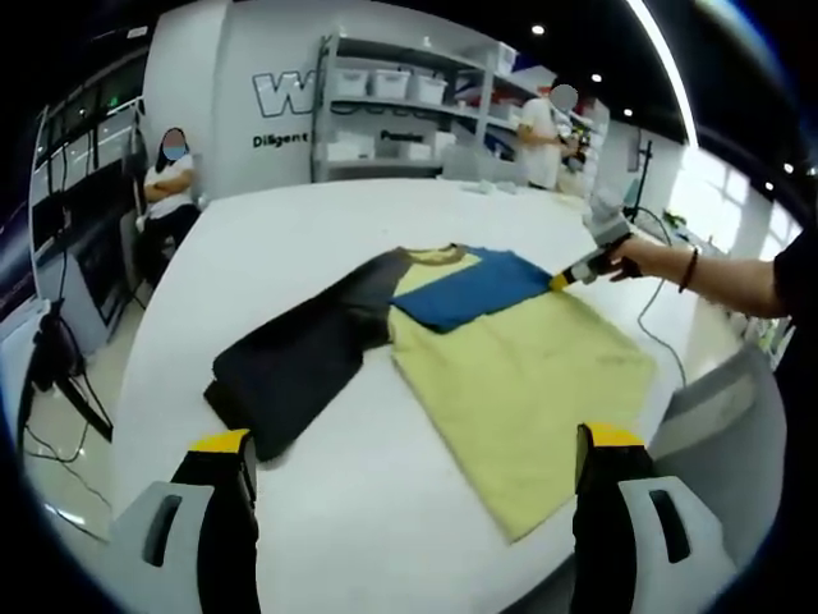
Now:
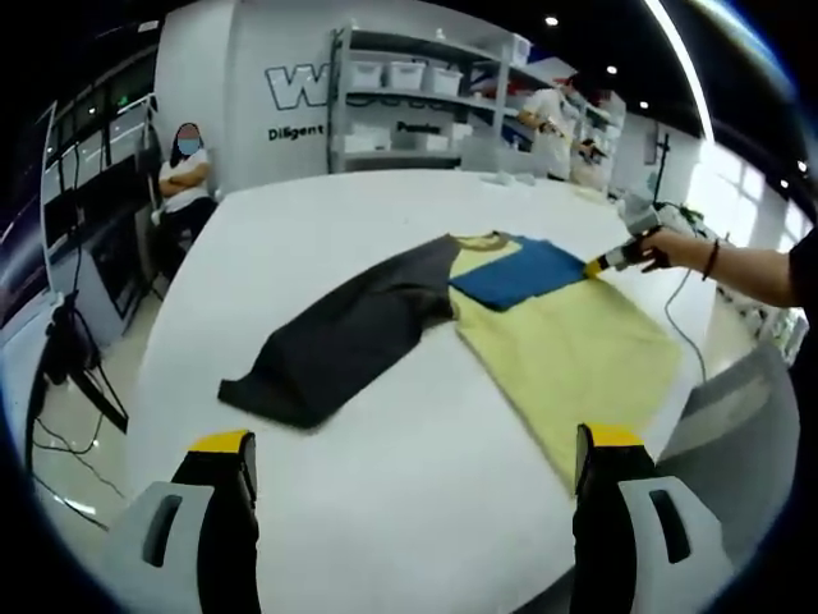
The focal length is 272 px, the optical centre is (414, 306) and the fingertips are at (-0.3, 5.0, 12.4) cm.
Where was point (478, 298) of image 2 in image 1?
[419, 319]
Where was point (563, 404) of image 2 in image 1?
[508, 434]
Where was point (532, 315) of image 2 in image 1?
[480, 335]
